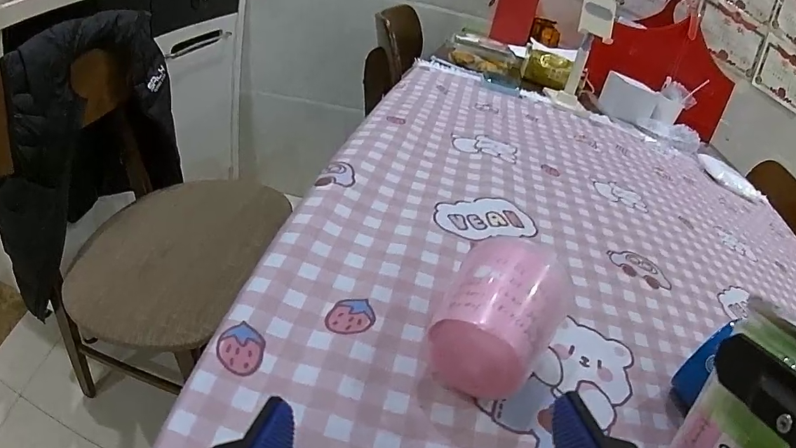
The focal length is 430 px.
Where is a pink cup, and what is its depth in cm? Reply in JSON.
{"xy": [508, 298], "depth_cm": 20.5}
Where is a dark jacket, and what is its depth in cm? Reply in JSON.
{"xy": [64, 166], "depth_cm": 52.5}
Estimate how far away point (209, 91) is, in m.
1.143
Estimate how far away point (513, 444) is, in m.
0.209
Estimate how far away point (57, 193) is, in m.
0.523
